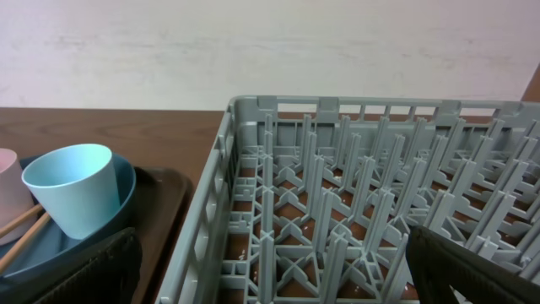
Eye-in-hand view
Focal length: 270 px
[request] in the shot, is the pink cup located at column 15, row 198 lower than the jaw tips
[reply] No.
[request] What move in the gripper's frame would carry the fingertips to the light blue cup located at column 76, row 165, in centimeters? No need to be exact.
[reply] It's 21 centimeters to the left, 7 centimeters down and 19 centimeters forward.
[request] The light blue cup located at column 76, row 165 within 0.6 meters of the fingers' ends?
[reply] Yes
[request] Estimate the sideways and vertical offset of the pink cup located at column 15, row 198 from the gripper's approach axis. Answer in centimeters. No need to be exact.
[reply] The alignment correction needed for the pink cup located at column 15, row 198 in the gripper's frame is 26 centimeters to the left and 9 centimeters down.
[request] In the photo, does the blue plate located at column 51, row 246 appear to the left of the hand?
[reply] Yes
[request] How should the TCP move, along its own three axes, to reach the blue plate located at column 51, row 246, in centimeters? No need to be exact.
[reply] Measured from the fingertips in the tool frame, the blue plate located at column 51, row 246 lies 23 centimeters to the left, 14 centimeters down and 15 centimeters forward.
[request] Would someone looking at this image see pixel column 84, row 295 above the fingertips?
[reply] No.
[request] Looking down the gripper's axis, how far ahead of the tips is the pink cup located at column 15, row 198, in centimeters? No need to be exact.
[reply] The pink cup located at column 15, row 198: 16 centimeters.
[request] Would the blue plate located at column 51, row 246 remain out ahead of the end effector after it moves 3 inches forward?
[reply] Yes
